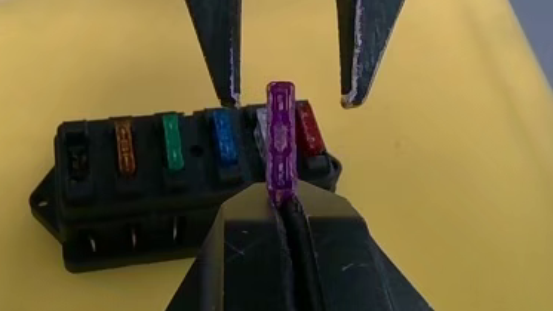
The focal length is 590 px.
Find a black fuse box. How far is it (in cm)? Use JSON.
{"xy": [134, 193], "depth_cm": 17.9}
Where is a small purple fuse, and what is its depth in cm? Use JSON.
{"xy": [282, 134], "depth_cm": 8.5}
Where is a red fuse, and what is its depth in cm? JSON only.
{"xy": [312, 142], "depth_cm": 19.2}
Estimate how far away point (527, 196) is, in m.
0.229
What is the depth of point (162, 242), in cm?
19.1
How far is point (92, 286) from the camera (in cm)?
19.3
